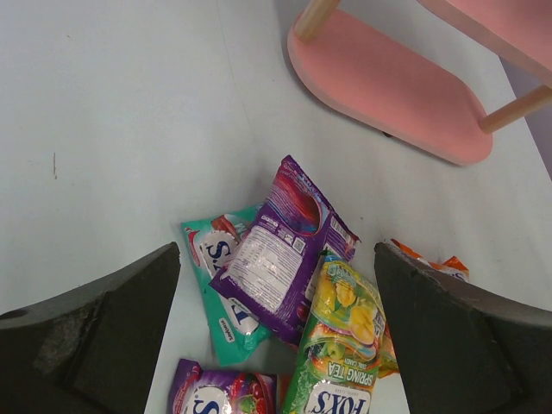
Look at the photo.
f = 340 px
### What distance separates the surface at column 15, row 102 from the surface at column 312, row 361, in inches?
about 13.5 inches

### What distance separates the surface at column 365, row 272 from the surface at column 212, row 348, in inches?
about 7.9 inches

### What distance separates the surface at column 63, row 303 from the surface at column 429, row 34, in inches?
about 29.5 inches

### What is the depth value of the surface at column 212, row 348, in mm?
about 301 millimetres

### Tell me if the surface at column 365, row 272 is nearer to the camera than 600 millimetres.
yep

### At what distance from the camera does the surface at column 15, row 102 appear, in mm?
about 293 millimetres

